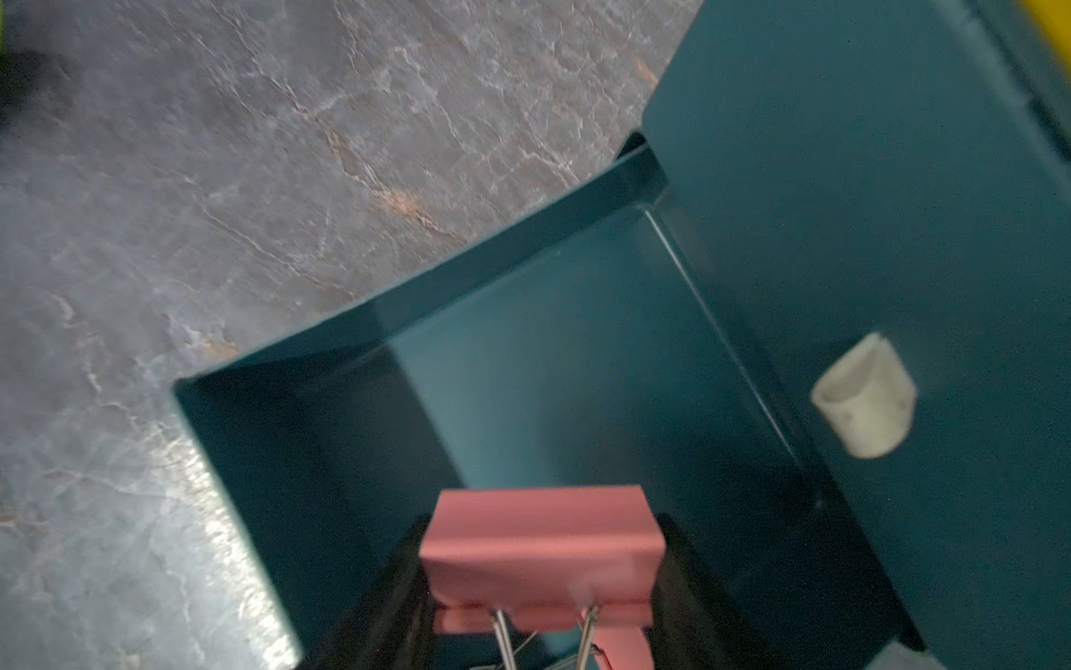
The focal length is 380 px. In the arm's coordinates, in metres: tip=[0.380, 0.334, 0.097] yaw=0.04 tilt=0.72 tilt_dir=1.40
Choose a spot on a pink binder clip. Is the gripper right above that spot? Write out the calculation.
Pink binder clip: at (542, 551)
Going straight down, the gripper lands at: (540, 540)
Error right in the image ≈ -0.005 m
Error up in the image ≈ 0.005 m (measured in the arm's xy plane; from this camera angle, the point appears below the landing spot)
Image right, in the arm's axes = (cos(yaw), sin(yaw)) = (cos(0.04), sin(0.04)) = (0.999, 0.040)
Image up, in the arm's axes = (-sin(yaw), cos(yaw)) = (-0.040, 0.999)
Move = error right * image right + error up * image up = -0.005 * (0.999, 0.040) + 0.005 * (-0.040, 0.999) = (-0.005, 0.005) m
Target = tip + move = (0.380, 0.334) + (-0.005, 0.005) = (0.375, 0.339) m
Distance to move = sqrt((-0.005)^2 + 0.005^2) = 0.007 m
Lined up (within 0.02 m)? 0.007 < 0.02, so yes
